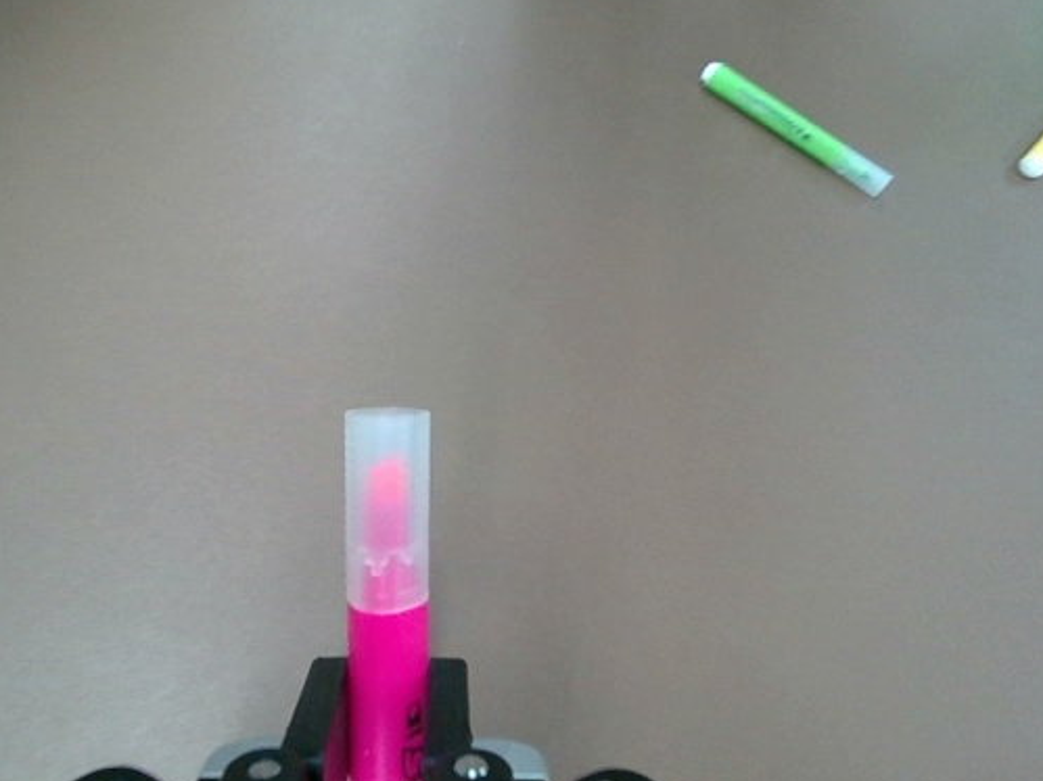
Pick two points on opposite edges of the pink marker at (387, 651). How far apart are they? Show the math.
True size ≈ 1.5 cm
Opposite edges: (350, 651), (429, 651)
Size in pixels = 429 − 350 = 79 px
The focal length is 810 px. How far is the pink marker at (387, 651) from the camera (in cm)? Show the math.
Distance from the camera = focal length × true size / size in pixels = 810 × 1.5 / 79 = 15.4 cm
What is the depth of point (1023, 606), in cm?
38.1
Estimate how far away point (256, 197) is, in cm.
40.7
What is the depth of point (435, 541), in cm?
34.2
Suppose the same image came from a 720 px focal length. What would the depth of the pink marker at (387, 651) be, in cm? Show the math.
Distance from the camera = focal length × true size / size in pixels = 720 × 1.5 / 79 = 13.7 cm
